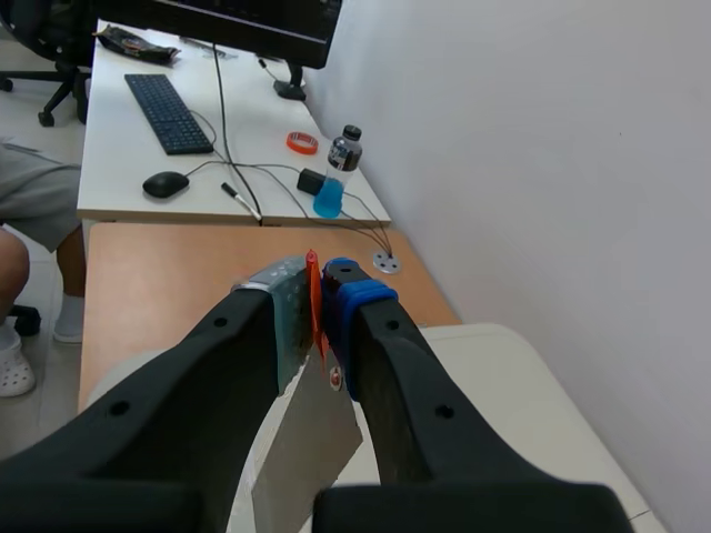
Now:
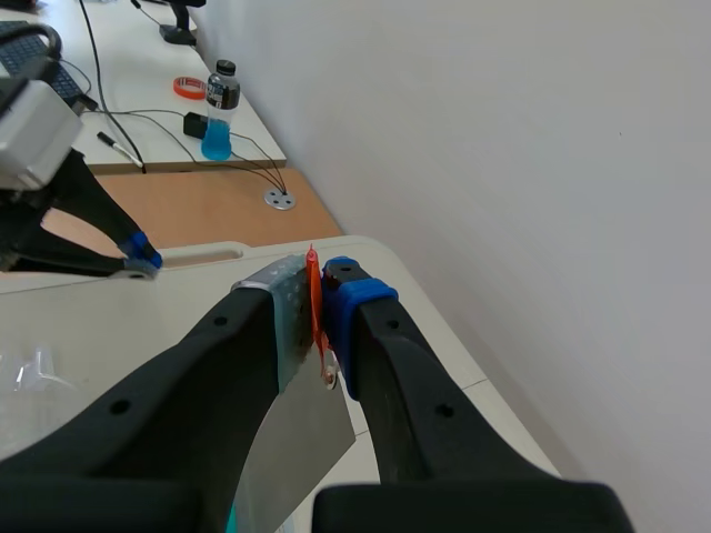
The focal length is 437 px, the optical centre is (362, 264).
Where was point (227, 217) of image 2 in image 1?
hidden
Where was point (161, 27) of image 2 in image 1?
[277, 82]
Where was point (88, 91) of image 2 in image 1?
[213, 142]
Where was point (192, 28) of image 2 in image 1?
[302, 84]
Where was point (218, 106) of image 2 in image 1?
[339, 167]
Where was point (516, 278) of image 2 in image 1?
[664, 389]
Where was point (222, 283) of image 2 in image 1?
hidden
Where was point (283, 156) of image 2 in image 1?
[388, 217]
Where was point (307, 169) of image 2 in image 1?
[412, 233]
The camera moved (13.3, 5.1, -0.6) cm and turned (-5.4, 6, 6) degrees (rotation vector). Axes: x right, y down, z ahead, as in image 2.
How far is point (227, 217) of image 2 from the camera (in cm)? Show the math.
Same point in image 1: hidden, so can't triangulate
Depth by eye ~ 90.5 cm
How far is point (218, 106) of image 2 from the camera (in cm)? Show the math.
Same point in image 1: (339, 167)
Lens distortion: small
Without the rotation = (339, 167) rotated by (5.4, -6, -6) degrees = (279, 127)
Disparity in x = 279 - 218 = 61 px
Pixels from centre = 279 - 362 = -83 px
Depth = (focal length * move right - pixels from centre * move ahead) / disparity = (437 * 13.3 - (-83) * (-0.6)) / 61 = (5812.1 - 49.8) / 61 = 5762.3 / 61 = 94.5 cm
